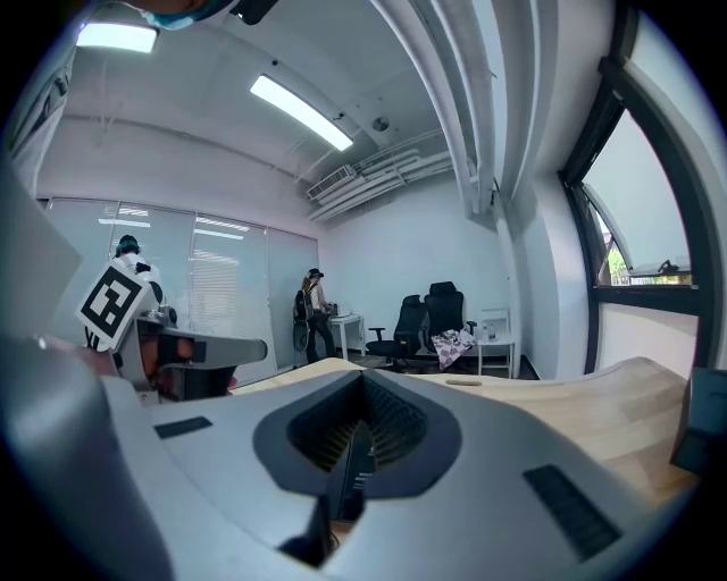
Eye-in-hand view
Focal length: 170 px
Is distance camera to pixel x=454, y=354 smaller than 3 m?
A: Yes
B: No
A
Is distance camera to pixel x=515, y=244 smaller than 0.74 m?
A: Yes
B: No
B
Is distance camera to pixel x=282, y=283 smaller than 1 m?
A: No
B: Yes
A
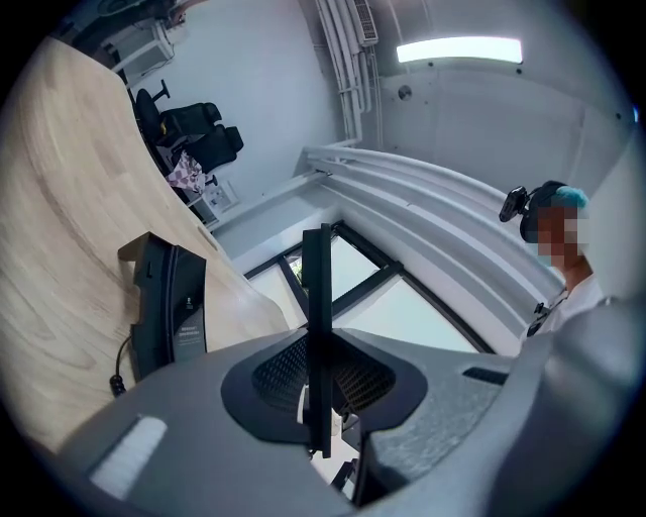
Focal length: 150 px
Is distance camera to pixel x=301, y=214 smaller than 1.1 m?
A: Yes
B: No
B
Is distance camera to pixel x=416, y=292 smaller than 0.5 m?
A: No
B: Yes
A
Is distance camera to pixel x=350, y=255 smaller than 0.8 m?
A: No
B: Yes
A
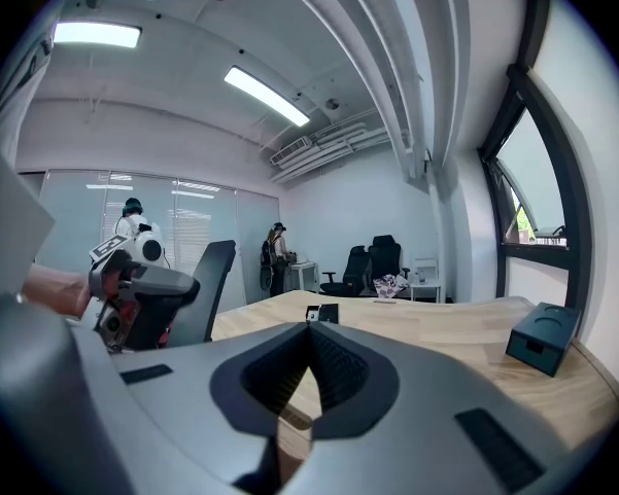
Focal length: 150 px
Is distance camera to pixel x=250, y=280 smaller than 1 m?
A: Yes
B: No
B
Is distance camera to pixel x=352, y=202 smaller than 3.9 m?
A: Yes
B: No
A
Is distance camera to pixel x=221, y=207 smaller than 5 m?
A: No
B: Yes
B
